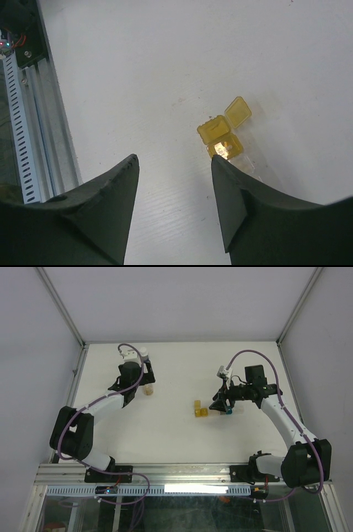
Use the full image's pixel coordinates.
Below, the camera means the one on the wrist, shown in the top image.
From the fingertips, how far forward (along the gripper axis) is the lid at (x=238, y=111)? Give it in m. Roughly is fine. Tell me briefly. 0.11 metres along the approach axis.
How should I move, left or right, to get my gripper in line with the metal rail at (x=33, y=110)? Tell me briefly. Hmm, left.
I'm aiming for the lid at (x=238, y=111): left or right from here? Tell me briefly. Right, as far as I can tell.
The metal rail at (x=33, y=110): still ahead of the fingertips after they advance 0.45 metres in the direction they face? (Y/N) N.
